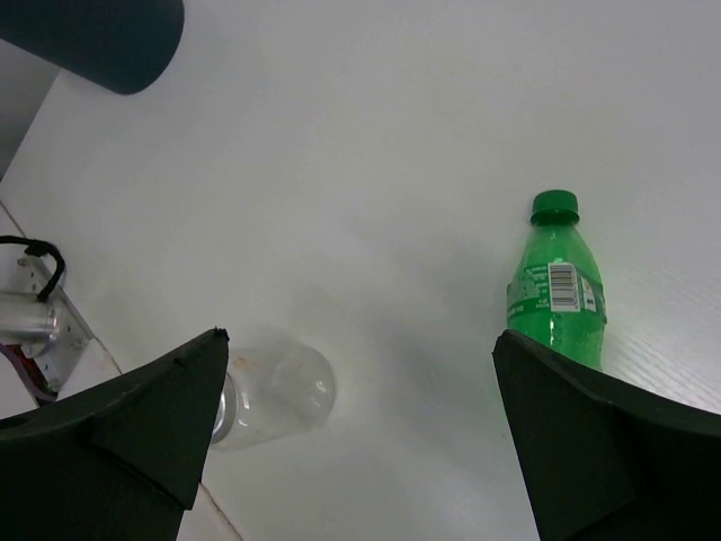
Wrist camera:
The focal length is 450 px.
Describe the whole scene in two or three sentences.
Two black gripper fingers reach in over a pale surface. A green plastic bottle with a label is on the right, and a clear cylindrical container lies near the left finger. Part of a dark teal cylinder shows at the top left, with some metal hardware and cables at the left edge.

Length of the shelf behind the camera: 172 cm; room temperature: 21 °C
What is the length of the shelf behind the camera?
The shelf behind the camera is 172 cm long.

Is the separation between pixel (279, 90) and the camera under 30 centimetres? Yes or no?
no

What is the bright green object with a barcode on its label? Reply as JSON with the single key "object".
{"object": "bottle"}

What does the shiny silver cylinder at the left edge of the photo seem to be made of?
It seems to be made of metal.

